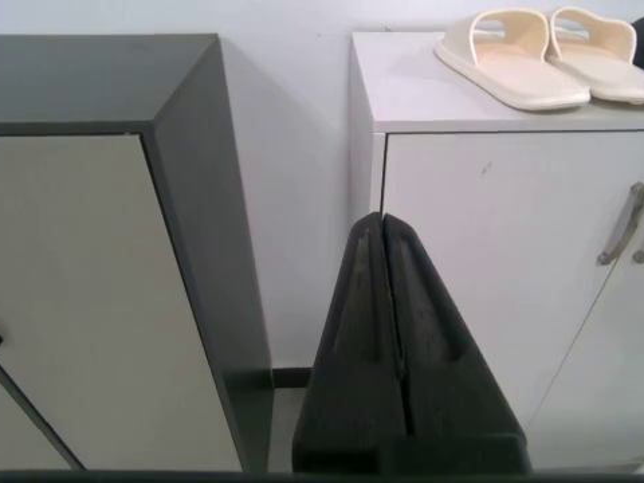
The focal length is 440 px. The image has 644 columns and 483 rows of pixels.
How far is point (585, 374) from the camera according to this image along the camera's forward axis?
535 mm

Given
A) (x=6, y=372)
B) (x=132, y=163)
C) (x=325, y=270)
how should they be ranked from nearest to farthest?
(x=132, y=163), (x=6, y=372), (x=325, y=270)

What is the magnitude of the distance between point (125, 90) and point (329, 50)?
0.247 m

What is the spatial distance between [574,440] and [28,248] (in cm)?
75.0

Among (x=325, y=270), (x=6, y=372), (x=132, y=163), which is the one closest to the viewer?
(x=132, y=163)

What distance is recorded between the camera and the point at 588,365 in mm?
523

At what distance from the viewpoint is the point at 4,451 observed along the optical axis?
1.868ft

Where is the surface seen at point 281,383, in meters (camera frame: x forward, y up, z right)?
(0.871, -0.280, -0.080)

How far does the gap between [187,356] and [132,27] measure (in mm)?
368

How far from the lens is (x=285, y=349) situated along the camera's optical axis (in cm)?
84.4

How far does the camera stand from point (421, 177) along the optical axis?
1.188 ft

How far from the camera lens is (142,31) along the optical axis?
0.503 m

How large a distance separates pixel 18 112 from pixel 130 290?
161 mm

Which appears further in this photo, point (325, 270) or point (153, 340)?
point (325, 270)

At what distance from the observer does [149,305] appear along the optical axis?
409 millimetres

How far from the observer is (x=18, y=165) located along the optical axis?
32.3 centimetres

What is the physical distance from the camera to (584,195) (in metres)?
0.371

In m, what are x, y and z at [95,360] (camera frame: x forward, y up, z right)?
(0.458, -0.121, -0.230)

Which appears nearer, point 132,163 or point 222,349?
point 132,163

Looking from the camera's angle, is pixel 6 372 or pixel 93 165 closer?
pixel 93 165

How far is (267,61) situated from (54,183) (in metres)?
0.289

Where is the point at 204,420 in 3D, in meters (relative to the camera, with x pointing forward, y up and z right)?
(0.532, -0.215, -0.140)

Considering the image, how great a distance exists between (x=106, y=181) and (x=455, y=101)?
0.279 metres
